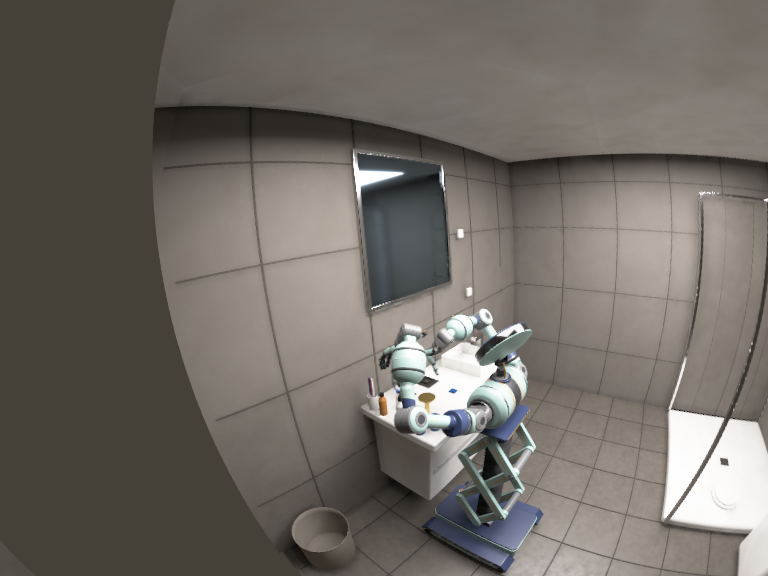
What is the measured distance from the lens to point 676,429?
1566 mm

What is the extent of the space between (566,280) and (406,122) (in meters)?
2.34

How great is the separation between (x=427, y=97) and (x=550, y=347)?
296.9cm

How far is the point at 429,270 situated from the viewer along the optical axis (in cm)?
205.7

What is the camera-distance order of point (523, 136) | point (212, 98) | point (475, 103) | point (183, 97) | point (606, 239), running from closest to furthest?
point (183, 97), point (212, 98), point (475, 103), point (523, 136), point (606, 239)

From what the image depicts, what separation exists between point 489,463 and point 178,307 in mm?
1614

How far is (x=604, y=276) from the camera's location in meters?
2.44

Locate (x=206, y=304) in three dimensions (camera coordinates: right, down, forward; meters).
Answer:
(-0.743, 0.069, 1.086)

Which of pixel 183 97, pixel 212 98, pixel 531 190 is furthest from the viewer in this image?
pixel 531 190

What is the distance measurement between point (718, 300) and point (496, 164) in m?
2.71

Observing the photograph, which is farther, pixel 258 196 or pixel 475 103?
pixel 475 103

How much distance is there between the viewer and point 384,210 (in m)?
1.71

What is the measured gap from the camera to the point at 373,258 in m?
1.69

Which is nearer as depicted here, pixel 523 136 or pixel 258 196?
pixel 258 196

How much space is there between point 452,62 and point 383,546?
8.689 feet

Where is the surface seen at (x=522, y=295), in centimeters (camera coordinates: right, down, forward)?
(161.2, 8.7, 319.0)

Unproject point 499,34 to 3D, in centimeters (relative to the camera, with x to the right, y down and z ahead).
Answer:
(38.0, -83.4, 66.8)

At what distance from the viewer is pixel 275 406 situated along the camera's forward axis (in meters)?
1.34

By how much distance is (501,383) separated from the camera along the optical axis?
117.4 cm

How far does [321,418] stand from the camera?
5.065 feet

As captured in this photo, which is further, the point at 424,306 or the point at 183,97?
the point at 424,306

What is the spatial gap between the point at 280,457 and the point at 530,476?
189.4cm

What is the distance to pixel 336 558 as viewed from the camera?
1217mm
